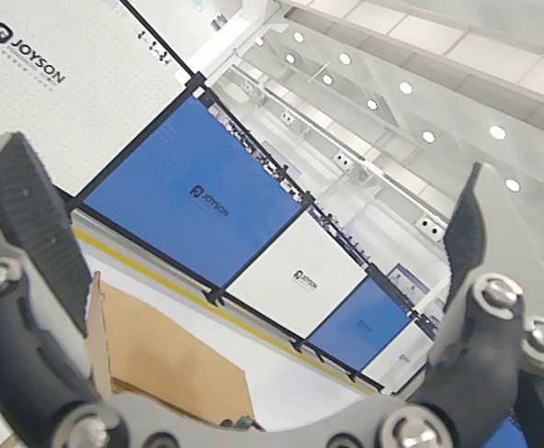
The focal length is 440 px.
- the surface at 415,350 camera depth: 660 cm.
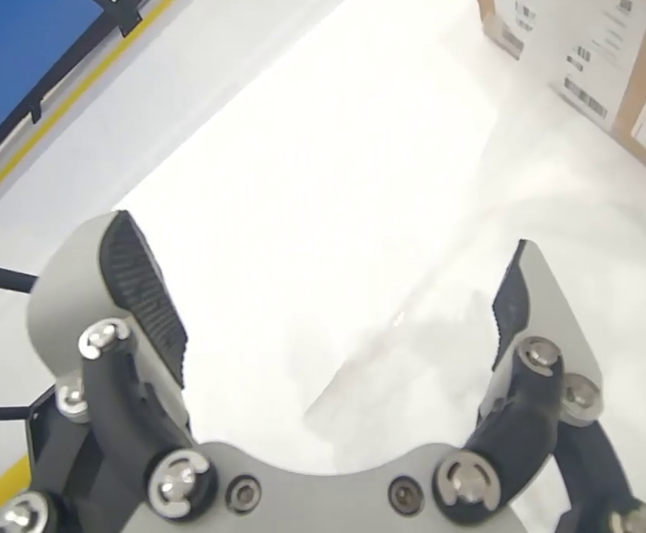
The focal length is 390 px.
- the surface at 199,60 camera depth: 153 cm.
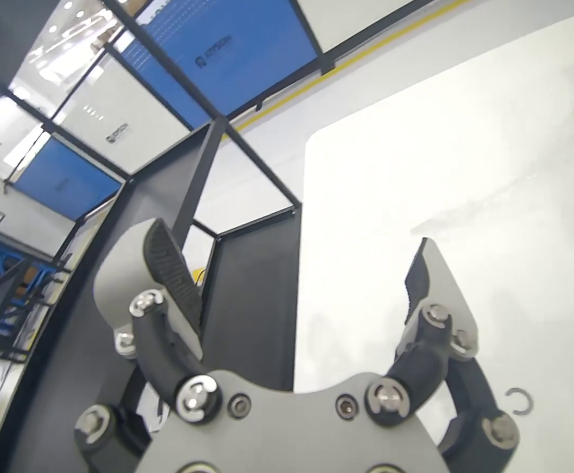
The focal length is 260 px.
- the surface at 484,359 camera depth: 20 cm.
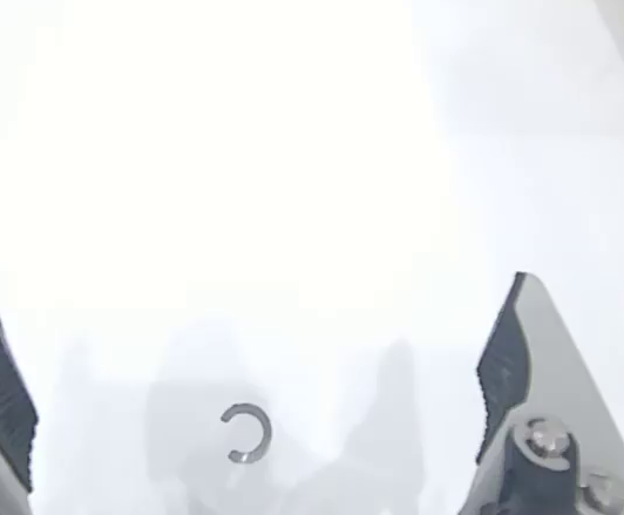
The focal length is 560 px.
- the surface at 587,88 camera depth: 24 cm.
